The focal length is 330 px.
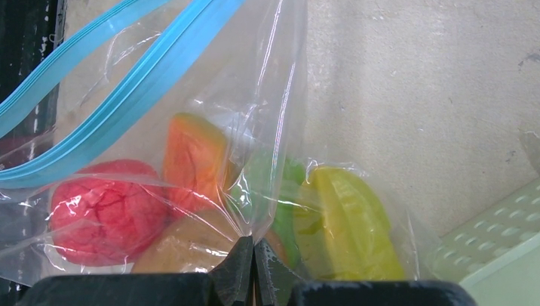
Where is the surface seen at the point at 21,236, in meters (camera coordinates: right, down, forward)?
(-0.212, 0.071, 0.267)

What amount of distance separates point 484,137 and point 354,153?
91 millimetres

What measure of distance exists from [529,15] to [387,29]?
0.318ft

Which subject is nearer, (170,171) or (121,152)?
(170,171)

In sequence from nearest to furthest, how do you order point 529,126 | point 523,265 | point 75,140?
point 75,140
point 523,265
point 529,126

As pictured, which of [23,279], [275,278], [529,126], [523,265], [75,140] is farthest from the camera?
[23,279]

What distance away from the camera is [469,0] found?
9.53 inches

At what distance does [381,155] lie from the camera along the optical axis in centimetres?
24.3

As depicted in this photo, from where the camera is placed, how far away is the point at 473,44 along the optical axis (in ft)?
0.788

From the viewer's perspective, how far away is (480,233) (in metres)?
0.199

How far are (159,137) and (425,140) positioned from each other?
7.86 inches

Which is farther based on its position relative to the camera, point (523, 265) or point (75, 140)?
point (523, 265)

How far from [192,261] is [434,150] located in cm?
18.4

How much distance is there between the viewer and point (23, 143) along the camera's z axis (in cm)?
27.3

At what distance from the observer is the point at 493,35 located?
0.239 m

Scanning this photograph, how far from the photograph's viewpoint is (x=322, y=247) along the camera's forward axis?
18.9 cm

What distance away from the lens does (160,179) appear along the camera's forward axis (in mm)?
209

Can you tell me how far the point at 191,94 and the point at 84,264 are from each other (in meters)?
0.141

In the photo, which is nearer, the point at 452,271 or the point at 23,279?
the point at 452,271

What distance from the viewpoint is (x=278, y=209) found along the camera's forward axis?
0.206m

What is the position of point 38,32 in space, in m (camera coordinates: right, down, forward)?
(-0.201, -0.105, 0.277)

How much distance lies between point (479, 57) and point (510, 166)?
3.18 inches

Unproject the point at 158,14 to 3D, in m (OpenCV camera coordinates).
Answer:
(-0.093, -0.114, 0.269)
